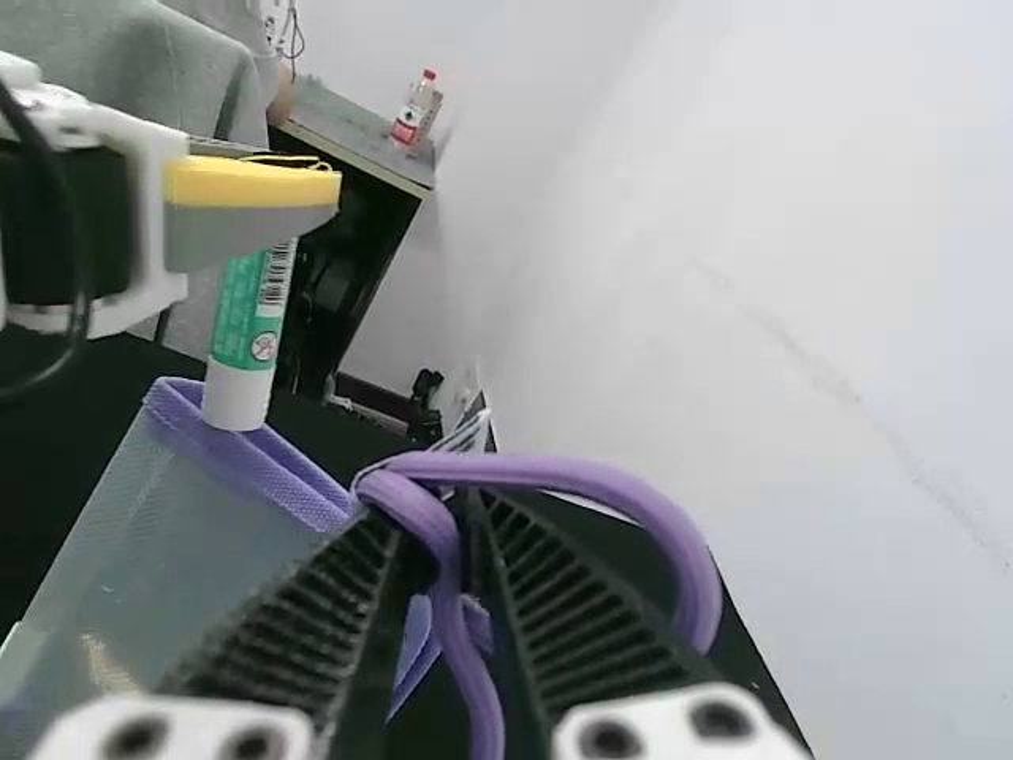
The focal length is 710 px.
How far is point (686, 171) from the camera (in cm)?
118.6
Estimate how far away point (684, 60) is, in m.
1.36
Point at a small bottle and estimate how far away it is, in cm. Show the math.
Pixel: (409, 119)
Opposite edges: (399, 142), (434, 72)
Span in pixels = √((434 - 399)² + (142 - 72)²) = 78 px
Actual span ≈ 18.4 cm
Depth = focal length × actual span / span in pixels = 710 × 18.4 / 78 = 167.5 cm
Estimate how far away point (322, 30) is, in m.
1.74
